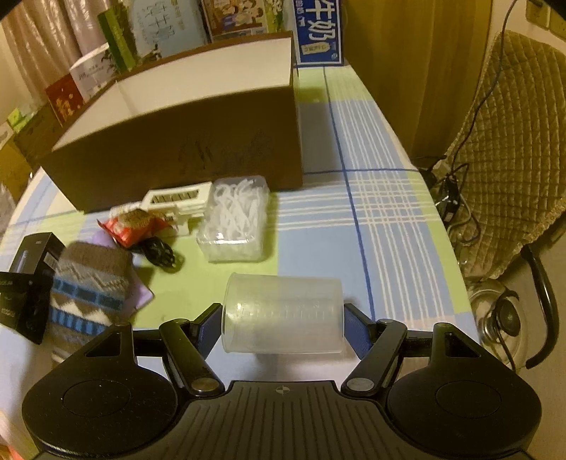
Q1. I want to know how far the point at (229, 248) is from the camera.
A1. roughly 229mm

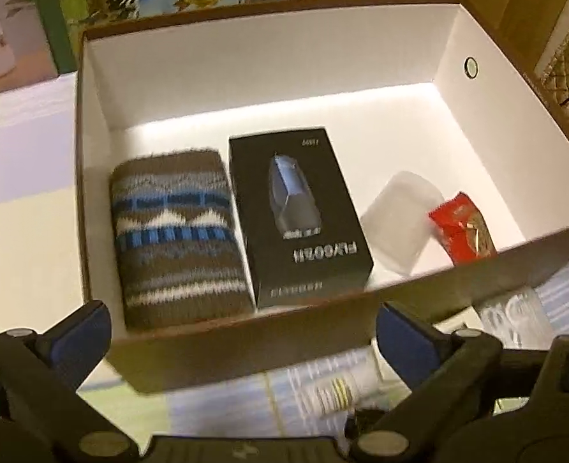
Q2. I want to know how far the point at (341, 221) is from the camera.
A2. roughly 331mm

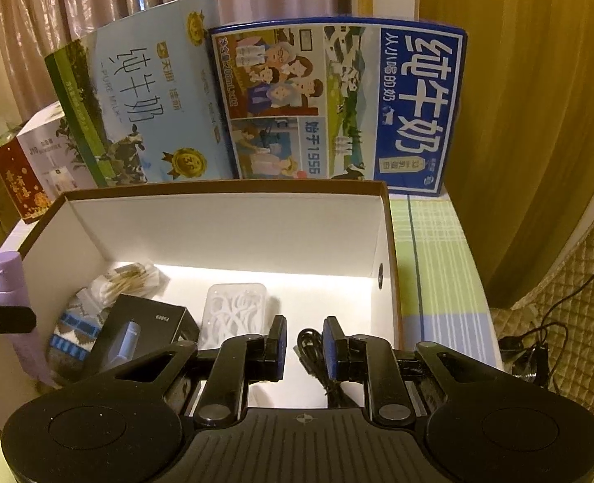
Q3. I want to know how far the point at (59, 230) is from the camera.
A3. roughly 272mm

